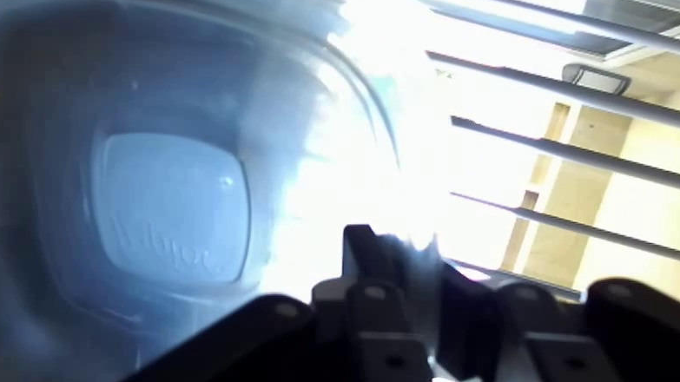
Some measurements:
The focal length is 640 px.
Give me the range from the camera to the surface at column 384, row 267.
14.4 centimeters

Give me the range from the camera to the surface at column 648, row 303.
12.6 centimeters

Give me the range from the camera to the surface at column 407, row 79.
14.8 centimeters

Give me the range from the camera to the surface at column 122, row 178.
21.5 centimeters

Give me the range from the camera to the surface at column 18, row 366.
21.3 centimeters

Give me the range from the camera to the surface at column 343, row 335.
12.2 centimeters

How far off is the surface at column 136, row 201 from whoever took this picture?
21.9 centimeters

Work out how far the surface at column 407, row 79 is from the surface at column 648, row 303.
6.7 centimeters

